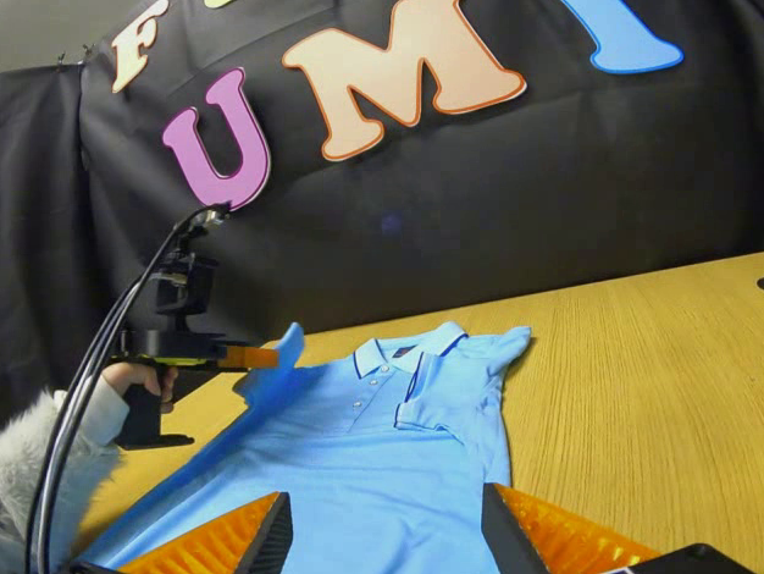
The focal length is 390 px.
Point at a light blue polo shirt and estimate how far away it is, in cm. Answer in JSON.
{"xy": [367, 431], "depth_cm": 37.0}
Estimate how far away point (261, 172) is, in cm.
65.7
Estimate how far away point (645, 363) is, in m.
0.31
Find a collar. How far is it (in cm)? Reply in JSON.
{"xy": [433, 343], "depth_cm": 51.5}
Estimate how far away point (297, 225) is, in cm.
69.6
